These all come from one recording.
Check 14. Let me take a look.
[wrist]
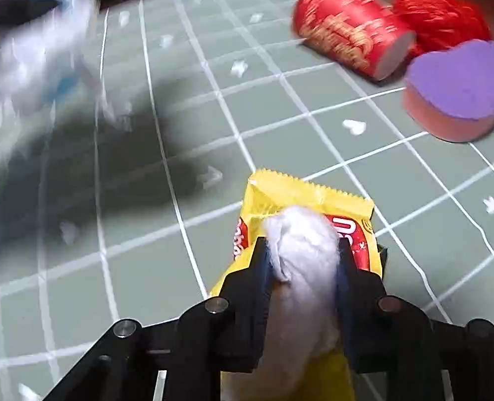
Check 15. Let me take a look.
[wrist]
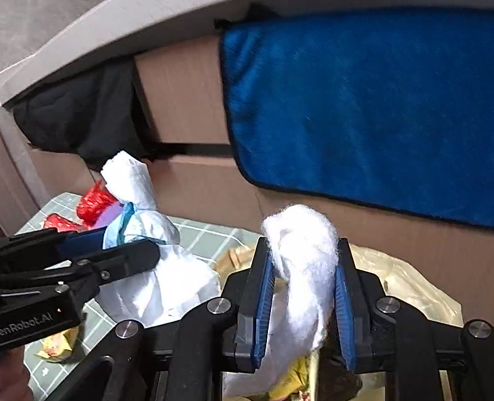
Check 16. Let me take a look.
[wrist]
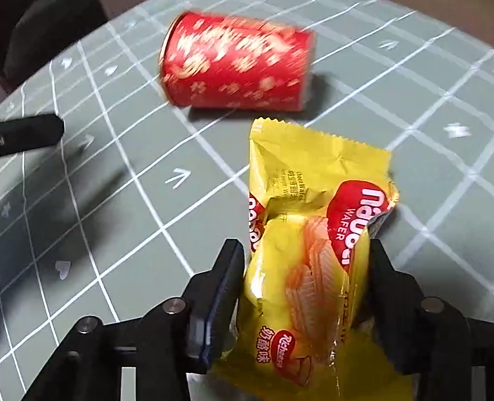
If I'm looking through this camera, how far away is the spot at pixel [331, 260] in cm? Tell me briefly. Roughly 9.8 cm.
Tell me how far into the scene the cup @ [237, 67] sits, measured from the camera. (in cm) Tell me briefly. That's 15.4 cm.
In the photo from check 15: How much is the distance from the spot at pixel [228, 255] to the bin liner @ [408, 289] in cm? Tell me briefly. 19.9 cm
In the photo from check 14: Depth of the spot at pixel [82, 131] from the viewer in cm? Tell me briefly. 21.1 cm from the camera.
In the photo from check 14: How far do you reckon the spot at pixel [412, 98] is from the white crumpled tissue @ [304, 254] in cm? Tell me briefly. I'd say 14.3 cm.
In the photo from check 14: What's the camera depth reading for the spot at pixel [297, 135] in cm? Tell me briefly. Around 18.6 cm.
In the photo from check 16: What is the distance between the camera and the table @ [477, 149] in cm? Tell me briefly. Maybe 14.3 cm.
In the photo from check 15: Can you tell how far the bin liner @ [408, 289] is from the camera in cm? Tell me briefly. 26.2 cm from the camera.
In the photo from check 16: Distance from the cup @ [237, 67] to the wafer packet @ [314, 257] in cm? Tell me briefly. roughly 11.0 cm
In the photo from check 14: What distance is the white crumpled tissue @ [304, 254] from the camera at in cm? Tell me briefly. Around 10.2 cm.
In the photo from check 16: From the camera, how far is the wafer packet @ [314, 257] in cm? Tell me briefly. I'd estimate 10.0 cm.
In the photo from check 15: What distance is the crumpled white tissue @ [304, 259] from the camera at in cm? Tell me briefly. I'd estimate 9.8 cm.
